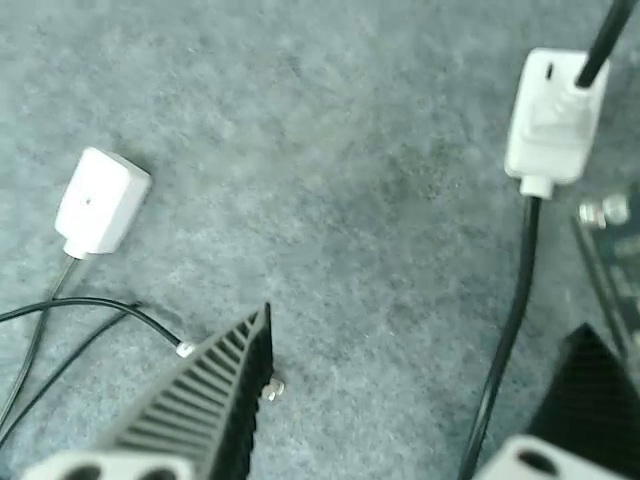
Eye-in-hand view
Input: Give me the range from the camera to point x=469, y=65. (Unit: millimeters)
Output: 209 mm.
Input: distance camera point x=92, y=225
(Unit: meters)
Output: Close to 0.224 m.
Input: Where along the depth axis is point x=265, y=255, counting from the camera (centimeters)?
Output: Looks like 22.3 cm.
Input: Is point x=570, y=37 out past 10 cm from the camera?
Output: yes
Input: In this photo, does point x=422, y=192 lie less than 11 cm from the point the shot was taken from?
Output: no
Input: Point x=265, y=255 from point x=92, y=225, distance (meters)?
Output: approx 0.086 m
